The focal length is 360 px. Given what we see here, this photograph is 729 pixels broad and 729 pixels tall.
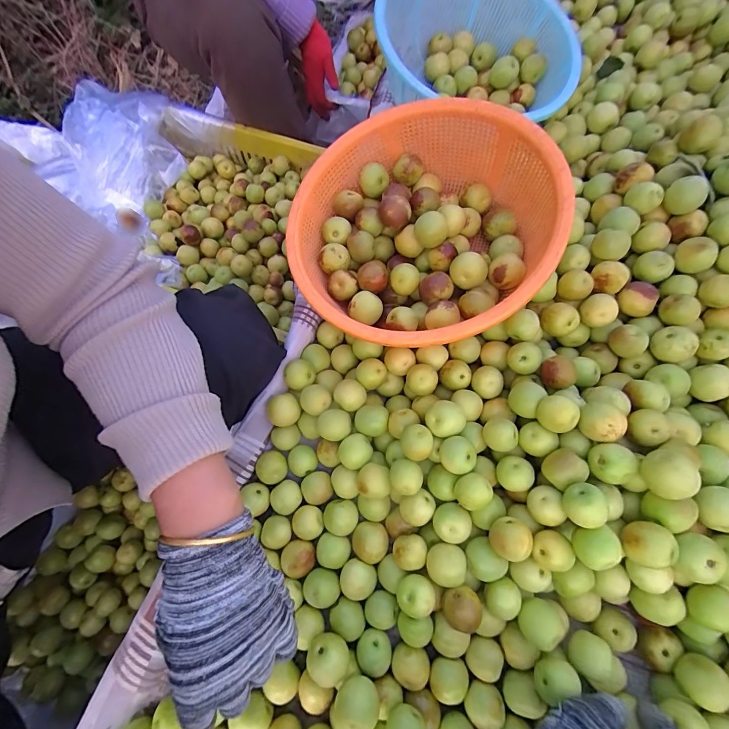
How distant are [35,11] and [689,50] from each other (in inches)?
85.30

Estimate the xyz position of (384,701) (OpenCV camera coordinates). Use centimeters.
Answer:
(1.6, 27.7, 29.8)

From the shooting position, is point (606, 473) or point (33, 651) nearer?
point (606, 473)

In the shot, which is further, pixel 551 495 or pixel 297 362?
pixel 297 362

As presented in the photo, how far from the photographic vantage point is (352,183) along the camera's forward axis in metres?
0.440

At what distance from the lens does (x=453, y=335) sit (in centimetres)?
30.7

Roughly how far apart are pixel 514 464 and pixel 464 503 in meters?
0.055

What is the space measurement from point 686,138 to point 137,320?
557 mm

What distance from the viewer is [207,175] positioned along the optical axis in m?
0.765

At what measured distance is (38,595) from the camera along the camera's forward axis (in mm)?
507

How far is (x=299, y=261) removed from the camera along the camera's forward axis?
0.368 metres

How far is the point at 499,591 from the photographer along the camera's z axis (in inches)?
11.88

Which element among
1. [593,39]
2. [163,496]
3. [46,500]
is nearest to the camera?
[163,496]

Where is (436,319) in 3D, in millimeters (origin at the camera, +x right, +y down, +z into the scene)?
(71, -44, 354)

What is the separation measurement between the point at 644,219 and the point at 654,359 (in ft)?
0.491

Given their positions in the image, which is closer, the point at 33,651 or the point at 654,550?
the point at 654,550

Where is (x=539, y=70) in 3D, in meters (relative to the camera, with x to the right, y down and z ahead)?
(0.236, -0.399, 0.490)

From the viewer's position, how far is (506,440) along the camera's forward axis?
31.9 centimetres

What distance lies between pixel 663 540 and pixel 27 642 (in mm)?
729

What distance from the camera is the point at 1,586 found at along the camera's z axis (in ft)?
1.094

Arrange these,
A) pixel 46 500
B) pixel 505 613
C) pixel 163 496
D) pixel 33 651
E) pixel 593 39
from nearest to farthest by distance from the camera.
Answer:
1. pixel 163 496
2. pixel 505 613
3. pixel 46 500
4. pixel 33 651
5. pixel 593 39

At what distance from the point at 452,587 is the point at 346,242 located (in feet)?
1.157

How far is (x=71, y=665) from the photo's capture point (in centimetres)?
46.9
